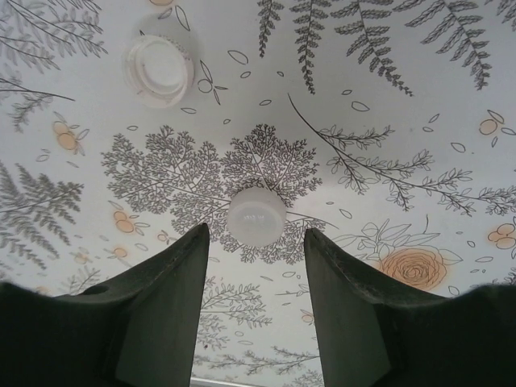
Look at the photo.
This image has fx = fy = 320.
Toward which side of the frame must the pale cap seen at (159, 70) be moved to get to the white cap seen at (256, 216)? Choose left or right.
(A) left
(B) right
B
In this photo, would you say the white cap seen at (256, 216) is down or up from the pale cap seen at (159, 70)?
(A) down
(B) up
A
